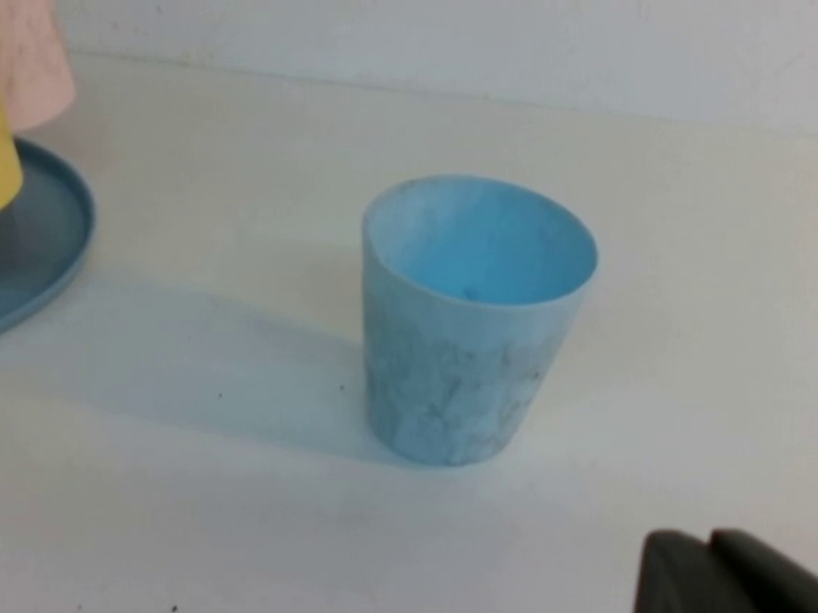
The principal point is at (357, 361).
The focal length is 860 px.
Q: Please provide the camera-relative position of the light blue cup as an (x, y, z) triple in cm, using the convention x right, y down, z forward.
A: [4.8, -3.7, 33.8]
